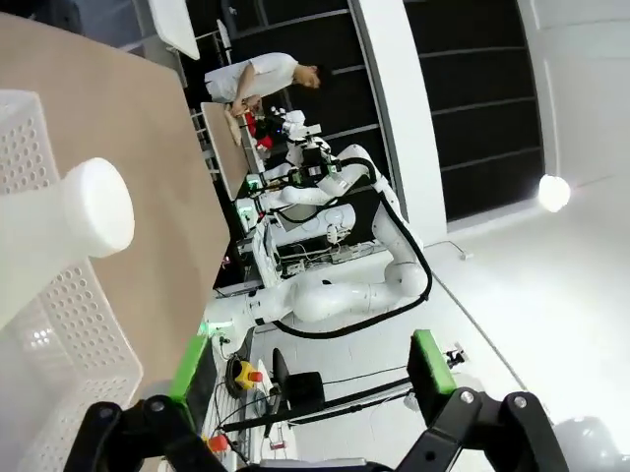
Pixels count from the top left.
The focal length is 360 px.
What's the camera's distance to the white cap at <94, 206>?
15 centimeters

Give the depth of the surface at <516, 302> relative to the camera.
365 centimeters

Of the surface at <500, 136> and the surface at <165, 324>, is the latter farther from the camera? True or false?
false

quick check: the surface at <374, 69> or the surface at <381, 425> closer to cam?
the surface at <381, 425>

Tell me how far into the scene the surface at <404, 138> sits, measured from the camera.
455 centimeters

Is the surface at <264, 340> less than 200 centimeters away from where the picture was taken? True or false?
false

